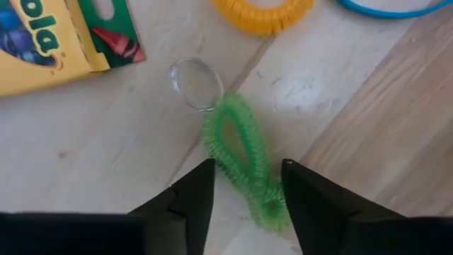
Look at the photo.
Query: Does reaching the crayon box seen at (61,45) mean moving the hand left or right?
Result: For the crayon box, it's left.
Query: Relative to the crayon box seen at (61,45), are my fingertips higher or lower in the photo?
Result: The fingertips are lower in the photo.
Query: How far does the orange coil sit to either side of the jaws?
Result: Something like 4 millimetres right.
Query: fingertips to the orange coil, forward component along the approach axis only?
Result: The orange coil: 8 millimetres.
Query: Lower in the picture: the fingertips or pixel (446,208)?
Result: In the picture, pixel (446,208) appears lower than the fingertips.
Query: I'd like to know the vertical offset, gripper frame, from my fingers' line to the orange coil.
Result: Moving 64 millimetres up aligns it.
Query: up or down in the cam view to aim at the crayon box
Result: Up.
